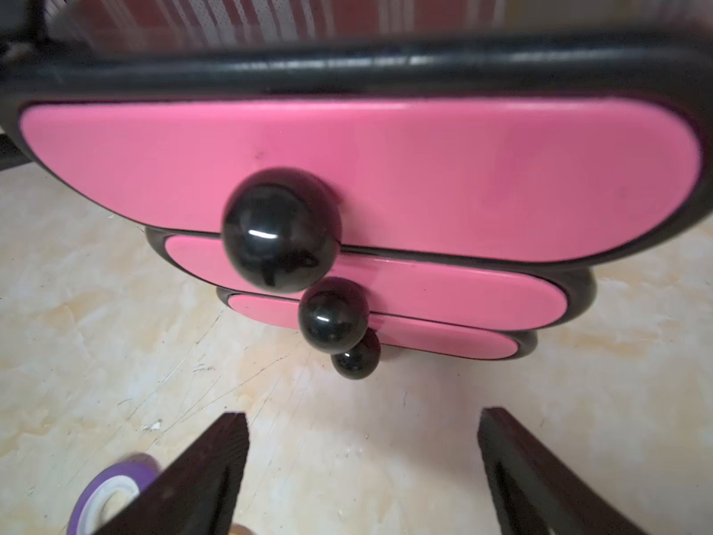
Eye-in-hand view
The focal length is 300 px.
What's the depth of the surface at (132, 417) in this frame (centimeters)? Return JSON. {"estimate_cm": 23}
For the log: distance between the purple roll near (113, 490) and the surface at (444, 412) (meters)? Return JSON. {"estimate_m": 0.22}
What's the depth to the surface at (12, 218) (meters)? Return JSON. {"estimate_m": 0.35}
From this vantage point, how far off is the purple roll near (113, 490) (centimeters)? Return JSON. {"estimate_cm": 20}
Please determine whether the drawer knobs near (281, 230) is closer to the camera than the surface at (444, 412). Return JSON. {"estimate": true}
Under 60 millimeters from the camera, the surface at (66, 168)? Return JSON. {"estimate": false}
